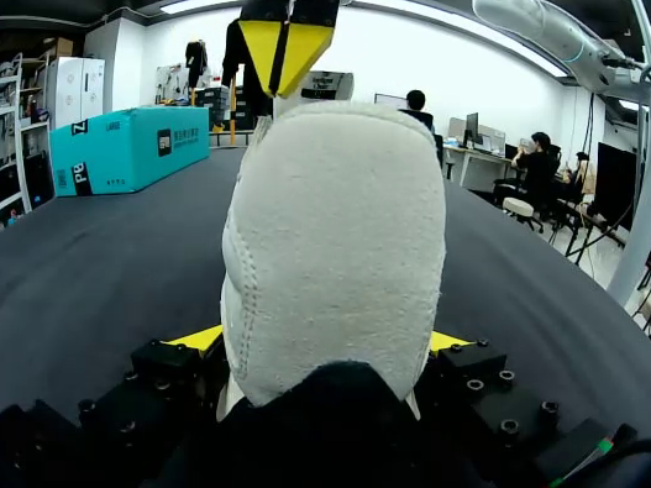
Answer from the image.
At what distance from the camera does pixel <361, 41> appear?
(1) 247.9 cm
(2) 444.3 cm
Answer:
(1) 247.9 cm
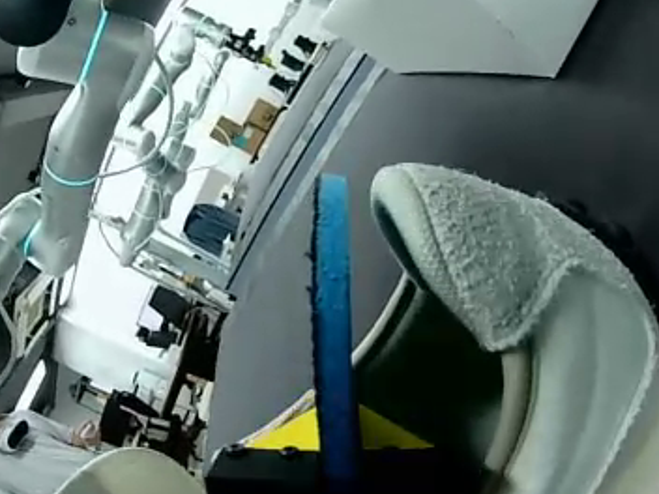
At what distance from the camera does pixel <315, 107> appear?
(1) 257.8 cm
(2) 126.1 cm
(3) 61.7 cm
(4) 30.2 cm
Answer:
(2) 126.1 cm
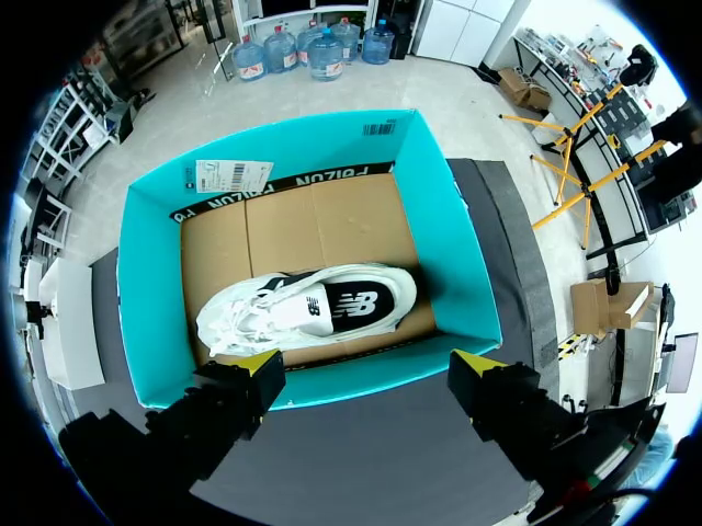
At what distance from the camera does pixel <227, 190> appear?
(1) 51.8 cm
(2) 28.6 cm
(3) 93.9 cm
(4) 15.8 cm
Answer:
(2) 28.6 cm
